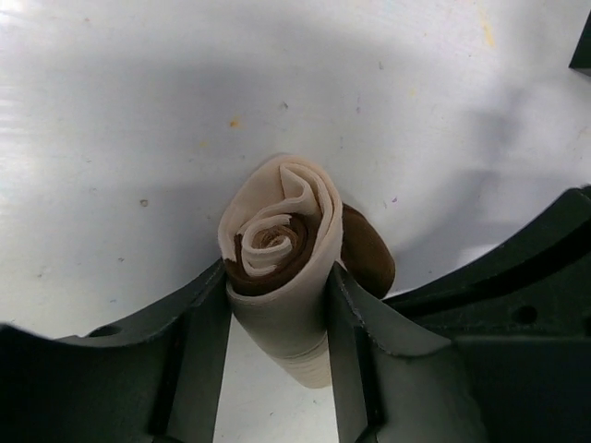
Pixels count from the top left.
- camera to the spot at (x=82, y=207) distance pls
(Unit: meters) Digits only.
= 0.120
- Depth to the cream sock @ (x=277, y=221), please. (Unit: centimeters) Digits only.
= 13.7
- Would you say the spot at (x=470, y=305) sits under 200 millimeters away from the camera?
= yes
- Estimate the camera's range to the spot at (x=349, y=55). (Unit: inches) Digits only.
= 5.8
